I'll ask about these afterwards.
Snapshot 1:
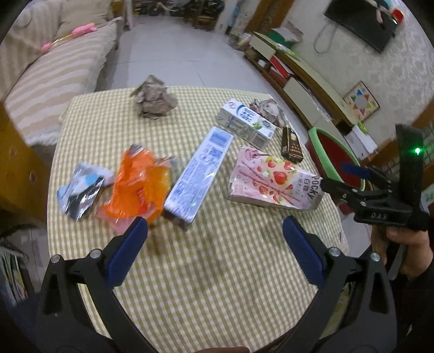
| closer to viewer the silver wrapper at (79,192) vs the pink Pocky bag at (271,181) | the silver wrapper |
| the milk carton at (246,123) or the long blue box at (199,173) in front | the long blue box |
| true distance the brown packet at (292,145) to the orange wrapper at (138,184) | 11.9 in |
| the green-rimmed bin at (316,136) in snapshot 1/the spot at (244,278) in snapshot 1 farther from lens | the green-rimmed bin at (316,136) in snapshot 1 |
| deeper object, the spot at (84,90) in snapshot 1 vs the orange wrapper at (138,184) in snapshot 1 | the spot at (84,90) in snapshot 1 |
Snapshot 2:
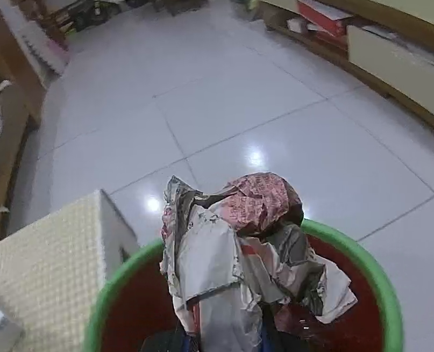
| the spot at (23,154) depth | 66.0 in |
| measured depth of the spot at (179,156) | 47.0 in |
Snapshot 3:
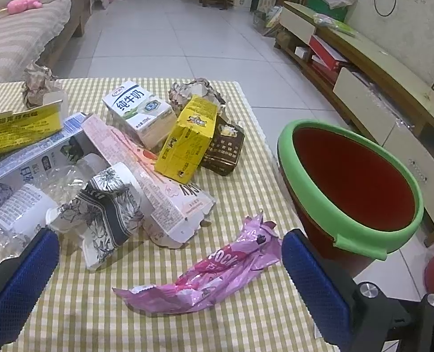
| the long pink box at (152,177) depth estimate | 9.8 in |
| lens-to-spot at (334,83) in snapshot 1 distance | 46.8 in |
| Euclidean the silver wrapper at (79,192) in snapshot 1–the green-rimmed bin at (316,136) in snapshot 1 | 18.9 in |
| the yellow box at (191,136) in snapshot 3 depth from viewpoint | 9.5 in |
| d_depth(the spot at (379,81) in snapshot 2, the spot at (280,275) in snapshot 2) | 40.0 in |
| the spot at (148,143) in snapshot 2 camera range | 52.0 in |
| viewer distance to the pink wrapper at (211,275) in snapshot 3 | 8.8 in |
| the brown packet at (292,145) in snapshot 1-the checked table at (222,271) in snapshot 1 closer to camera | the checked table |
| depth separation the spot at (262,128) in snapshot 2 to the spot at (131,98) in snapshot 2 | 20.0 in |
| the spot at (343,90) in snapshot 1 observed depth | 44.2 in |
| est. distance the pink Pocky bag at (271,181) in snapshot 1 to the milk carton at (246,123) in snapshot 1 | 4.6 in |
